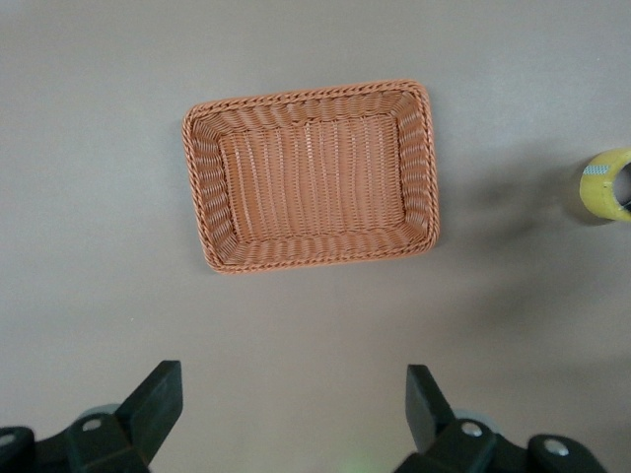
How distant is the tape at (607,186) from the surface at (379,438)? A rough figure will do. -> 22 inches
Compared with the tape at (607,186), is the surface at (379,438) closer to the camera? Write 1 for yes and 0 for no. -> 0
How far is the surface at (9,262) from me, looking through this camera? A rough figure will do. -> 25 inches
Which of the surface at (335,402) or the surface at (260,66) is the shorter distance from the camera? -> the surface at (260,66)
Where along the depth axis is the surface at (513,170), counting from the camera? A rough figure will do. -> 23 inches
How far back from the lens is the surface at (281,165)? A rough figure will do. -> 23 inches
